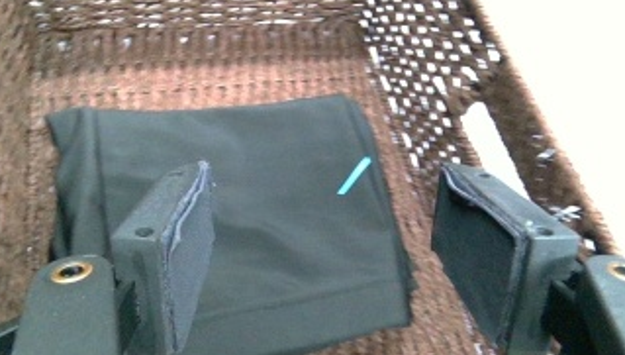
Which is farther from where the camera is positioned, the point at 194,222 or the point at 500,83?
the point at 500,83

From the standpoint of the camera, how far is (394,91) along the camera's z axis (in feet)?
1.076

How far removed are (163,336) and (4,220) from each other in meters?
0.181

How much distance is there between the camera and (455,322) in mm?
266

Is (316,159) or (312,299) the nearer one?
(312,299)

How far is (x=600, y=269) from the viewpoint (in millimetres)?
69

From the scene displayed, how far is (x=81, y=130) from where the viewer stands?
0.761 feet

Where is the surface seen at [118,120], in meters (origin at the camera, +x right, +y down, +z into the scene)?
(-0.114, -0.033, 0.246)

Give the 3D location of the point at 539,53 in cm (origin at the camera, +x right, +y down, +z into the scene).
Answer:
(22.0, -11.9, 42.1)

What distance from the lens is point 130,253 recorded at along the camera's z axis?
0.070 m

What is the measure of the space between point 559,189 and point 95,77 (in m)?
0.291

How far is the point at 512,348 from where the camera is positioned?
0.263ft

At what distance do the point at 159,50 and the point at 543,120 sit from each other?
0.852 ft

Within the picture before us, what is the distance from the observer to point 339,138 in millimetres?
280

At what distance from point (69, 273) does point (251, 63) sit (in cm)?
28.3

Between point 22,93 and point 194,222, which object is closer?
point 194,222

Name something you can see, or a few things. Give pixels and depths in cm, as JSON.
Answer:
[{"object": "folded black cloth", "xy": [253, 238], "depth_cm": 23.5}]

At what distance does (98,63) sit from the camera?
298 millimetres
